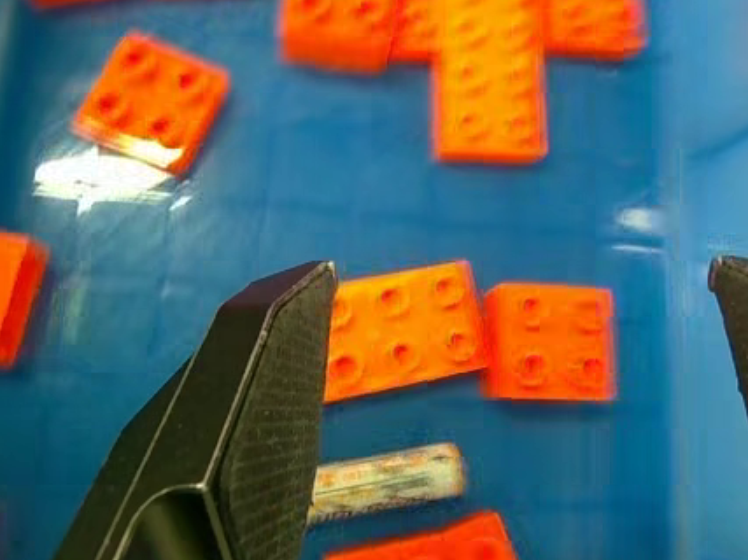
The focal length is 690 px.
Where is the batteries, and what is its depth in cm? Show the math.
Location: (389, 480)
Edge pixels: (378, 455), (389, 508)
Size in pixels = √((389 - 378)² + (508 - 455)²) = 54 px
True size ≈ 1.3 cm
Depth = focal length · true size / size in pixels = 690 · 1.3 / 54 = 16.6 cm
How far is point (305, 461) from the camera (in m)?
0.082
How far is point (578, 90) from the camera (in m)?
0.216
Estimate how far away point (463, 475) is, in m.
0.174
